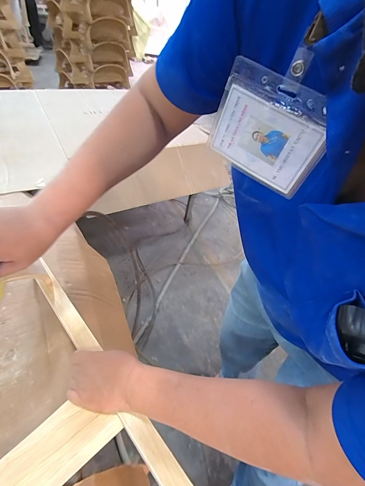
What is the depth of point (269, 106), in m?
0.209
